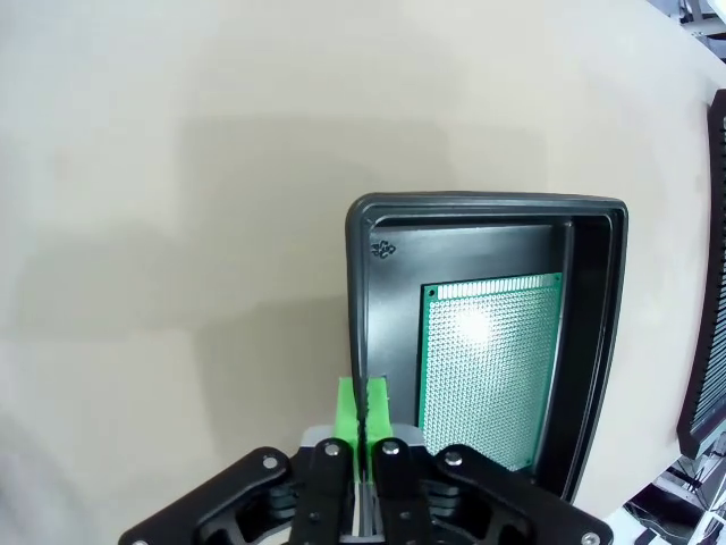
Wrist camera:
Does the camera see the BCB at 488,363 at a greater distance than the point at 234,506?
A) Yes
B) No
A

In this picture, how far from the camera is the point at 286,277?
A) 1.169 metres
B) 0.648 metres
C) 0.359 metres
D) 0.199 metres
D

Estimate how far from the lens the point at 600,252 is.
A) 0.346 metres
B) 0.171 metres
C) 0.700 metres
B

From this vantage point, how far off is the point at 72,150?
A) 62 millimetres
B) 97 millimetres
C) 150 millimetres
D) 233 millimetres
C

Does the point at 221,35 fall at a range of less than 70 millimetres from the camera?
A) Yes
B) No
B

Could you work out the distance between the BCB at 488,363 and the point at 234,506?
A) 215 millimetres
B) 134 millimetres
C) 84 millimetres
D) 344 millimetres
B

